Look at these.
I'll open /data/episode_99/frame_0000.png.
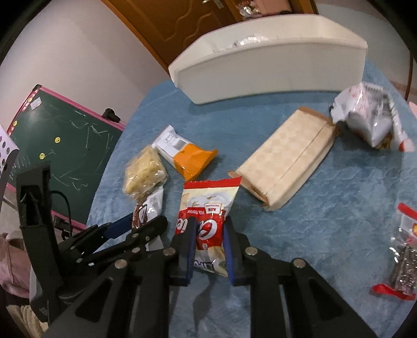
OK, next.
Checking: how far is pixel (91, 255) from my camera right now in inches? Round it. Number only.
4
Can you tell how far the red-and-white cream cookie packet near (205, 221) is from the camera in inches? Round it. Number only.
4
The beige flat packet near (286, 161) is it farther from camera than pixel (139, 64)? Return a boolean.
False
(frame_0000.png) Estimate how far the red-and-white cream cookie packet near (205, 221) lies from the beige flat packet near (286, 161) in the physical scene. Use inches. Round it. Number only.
3
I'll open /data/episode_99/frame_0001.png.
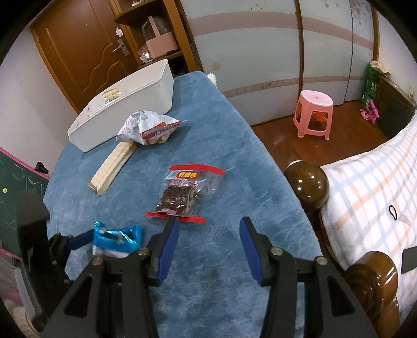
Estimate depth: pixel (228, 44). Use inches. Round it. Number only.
26
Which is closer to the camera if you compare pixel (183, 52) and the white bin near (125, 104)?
white bin near (125, 104)
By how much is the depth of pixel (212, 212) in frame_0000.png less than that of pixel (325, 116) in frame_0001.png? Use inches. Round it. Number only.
29
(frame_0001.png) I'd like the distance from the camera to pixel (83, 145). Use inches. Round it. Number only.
13
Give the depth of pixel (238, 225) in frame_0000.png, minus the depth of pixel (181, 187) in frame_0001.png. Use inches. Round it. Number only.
-2
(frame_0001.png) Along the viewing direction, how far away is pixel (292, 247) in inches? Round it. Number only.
5
